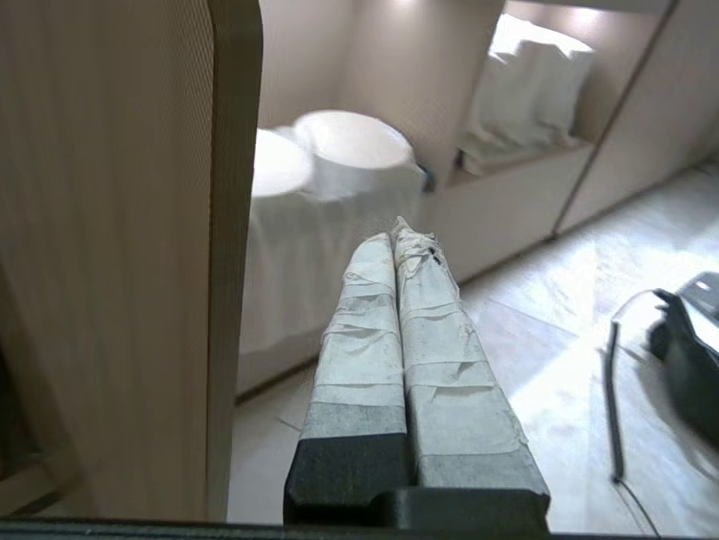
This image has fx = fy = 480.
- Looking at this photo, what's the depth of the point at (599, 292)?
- 1.60m
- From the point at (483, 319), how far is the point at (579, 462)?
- 0.45m
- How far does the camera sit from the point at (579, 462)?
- 1.07m
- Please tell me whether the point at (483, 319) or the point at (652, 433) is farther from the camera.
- The point at (483, 319)
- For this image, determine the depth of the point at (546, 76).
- 1.30m
